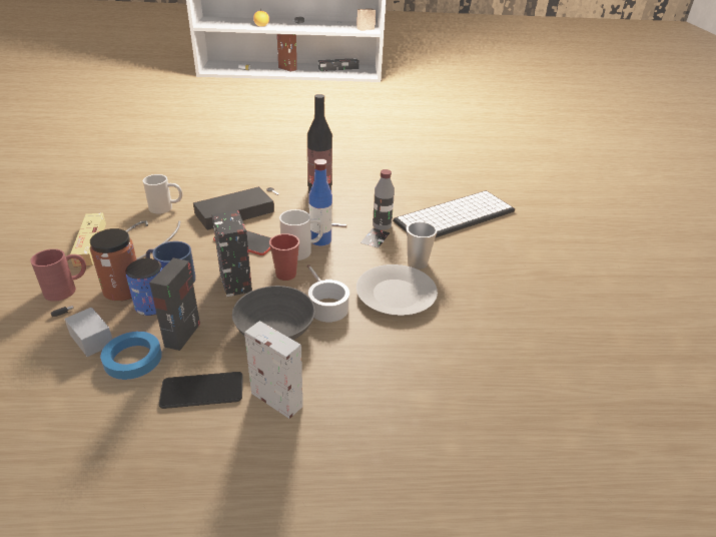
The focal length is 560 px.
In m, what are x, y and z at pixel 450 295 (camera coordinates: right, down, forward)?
(0.223, 0.064, 1.340)

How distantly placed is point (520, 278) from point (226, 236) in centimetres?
72.9

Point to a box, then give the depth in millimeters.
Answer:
(175,304), 1103 millimeters

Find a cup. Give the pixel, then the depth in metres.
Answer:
(420, 243), 1.365 metres

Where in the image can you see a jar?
[112,261]

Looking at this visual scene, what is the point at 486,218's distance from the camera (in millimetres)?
1616

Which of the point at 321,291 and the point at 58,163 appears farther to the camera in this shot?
the point at 58,163

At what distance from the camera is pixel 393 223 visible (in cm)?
159.5

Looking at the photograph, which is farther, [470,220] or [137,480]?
[470,220]

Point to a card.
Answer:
(375, 237)

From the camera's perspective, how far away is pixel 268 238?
149.4 centimetres

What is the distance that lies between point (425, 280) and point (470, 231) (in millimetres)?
296

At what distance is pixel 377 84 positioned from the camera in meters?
2.590

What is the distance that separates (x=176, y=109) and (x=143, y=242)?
3.195 ft

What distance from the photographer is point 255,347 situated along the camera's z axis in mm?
979

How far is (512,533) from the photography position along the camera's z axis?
2.842ft

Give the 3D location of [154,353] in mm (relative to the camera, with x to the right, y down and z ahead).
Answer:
(-407, 169, 1117)

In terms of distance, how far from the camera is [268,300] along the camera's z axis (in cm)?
126.1

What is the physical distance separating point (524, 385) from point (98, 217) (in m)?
1.158

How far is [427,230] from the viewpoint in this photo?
1.415 m
